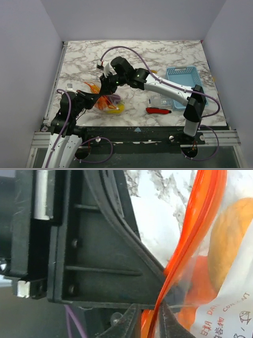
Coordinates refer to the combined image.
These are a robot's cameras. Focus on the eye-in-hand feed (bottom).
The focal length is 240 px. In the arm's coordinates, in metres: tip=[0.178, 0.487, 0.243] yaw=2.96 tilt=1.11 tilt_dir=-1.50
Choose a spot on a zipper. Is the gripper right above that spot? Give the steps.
Zipper: pixel (204, 202)
Where the gripper would land: (226, 312)
Offset right in the picture ~ 0.038 m, ignoring height (the point only appears left of the landing spot because of the viewpoint)
Offset up in the picture ~ 0.061 m
Picture right, in the arm's axes = (cos(yaw), sin(yaw)) = (cos(2.96), sin(2.96)) = (-0.984, 0.181)
Picture up, in the arm's axes = (-sin(yaw), cos(yaw)) = (-0.181, -0.984)
Move = offset right * picture right + offset up * picture up = 0.038 * (-0.984, 0.181) + 0.061 * (-0.181, -0.984) = (-0.048, -0.053) m
Target = tip + move = (0.178, 0.487) + (-0.048, -0.053) = (0.130, 0.434) m
Distance to move = sqrt((-0.048)**2 + (-0.053)**2) = 0.072 m
Lined up (within 0.02 m)? 0.072 >= 0.02, so no
